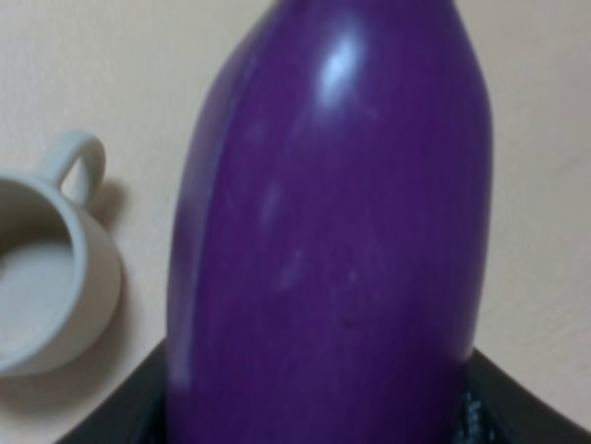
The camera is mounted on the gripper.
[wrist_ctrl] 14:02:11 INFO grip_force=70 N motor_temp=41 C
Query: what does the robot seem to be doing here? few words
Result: Picking up or moving a purple object
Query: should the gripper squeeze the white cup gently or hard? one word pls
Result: Gently
Query: Camera-to-eggplant at (332,232) range? Report lengths in centimeters.
Result: 6.8
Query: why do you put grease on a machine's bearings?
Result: Grease cuts friction and wear between the moving parts.
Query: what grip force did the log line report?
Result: The log reported a grip force of 70 N.
Query: I want to know how far the cup at (46,278) is from the camera. Report lengths in centimeters.
Result: 17.9
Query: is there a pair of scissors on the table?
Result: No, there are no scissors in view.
